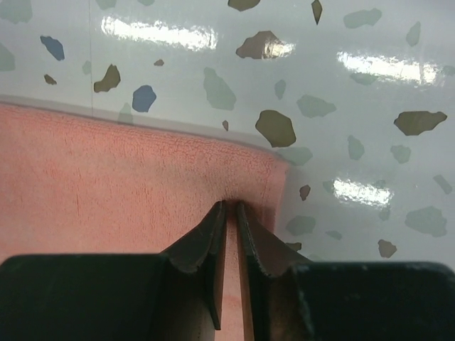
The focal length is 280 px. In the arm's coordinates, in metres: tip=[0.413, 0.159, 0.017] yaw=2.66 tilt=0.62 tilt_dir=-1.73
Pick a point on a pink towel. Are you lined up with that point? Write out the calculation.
Pink towel: at (89, 185)
Going straight down, the gripper lands at: (230, 208)
Error right in the image ≈ -0.085 m
Error up in the image ≈ 0.007 m
Image right, in the arm's axes = (cos(yaw), sin(yaw)) = (cos(2.66), sin(2.66)) = (-0.886, 0.463)
Image up, in the arm's axes = (-sin(yaw), cos(yaw)) = (-0.463, -0.886)
Move = error right × image right + error up × image up = -0.085 × (-0.886, 0.463) + 0.007 × (-0.463, -0.886) = (0.072, -0.046) m
New position = tip + move = (0.413, 0.159) + (0.072, -0.046) = (0.485, 0.113) m
Length of the move = √(0.072² + (-0.046)²) = 0.085 m
Lined up (within 0.02 m)? 0.085 ≥ 0.02, so no
